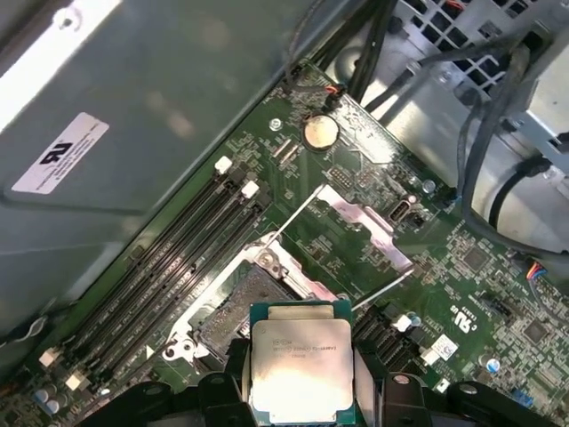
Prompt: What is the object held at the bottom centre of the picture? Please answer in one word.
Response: Processor

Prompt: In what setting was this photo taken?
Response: Inside an open computer case

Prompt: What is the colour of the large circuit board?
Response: The large circuit board is green.

Prompt: I want to know how far the point located at (364, 220) is from the camera. A rough figure will do.
Response: Roughly 21 cm.

Prompt: Tell me how far into the scene the surface at (88, 351) sits, measured from the camera. A rough figure will do.
Response: Roughly 21 cm.

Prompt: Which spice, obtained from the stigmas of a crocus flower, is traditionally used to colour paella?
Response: Saffron

